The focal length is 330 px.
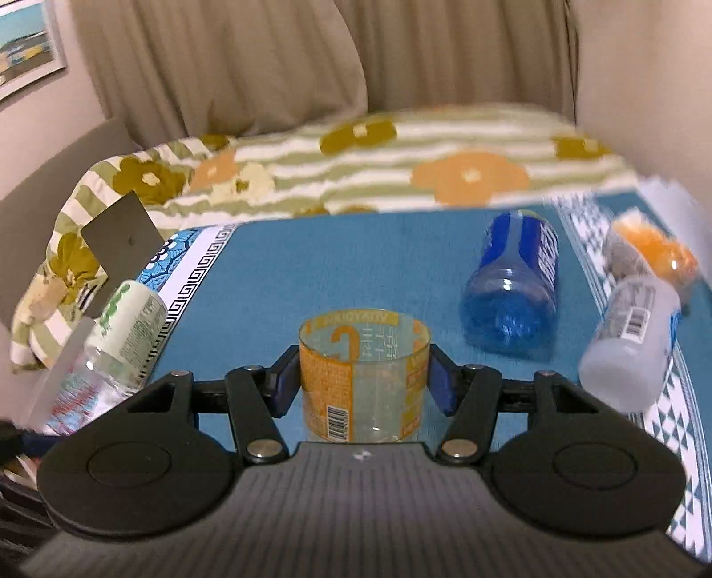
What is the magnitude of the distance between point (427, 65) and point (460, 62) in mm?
134

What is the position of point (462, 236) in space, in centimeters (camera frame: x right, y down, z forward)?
(9.8, -4.2, 31.3)

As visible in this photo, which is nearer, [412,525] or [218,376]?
[412,525]

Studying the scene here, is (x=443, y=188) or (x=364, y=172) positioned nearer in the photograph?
(x=443, y=188)

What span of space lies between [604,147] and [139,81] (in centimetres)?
191.7

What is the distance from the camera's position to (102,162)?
0.93 meters

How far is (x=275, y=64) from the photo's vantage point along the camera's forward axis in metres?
1.11

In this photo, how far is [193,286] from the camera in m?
0.34

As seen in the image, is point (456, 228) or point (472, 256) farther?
point (456, 228)

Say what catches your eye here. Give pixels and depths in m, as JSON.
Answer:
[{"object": "frosted cup", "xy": [632, 338], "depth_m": 0.134}, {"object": "flowered quilt", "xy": [401, 169], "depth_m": 0.810}, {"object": "orange label", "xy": [327, 394], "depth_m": 0.113}, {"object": "blue cup", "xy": [516, 294], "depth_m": 0.177}, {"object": "blue mat", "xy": [356, 267], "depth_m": 0.309}]

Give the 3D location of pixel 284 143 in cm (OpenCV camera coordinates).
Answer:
(-27.6, -48.3, 108.9)

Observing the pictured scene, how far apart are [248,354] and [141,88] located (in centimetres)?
167.2

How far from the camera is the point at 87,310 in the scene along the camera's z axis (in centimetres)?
65.0

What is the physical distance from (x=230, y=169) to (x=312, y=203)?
494mm

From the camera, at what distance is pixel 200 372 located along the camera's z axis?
25.2cm

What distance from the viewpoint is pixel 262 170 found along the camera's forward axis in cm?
101.3

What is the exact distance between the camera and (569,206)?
1.035ft

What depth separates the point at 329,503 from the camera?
44mm
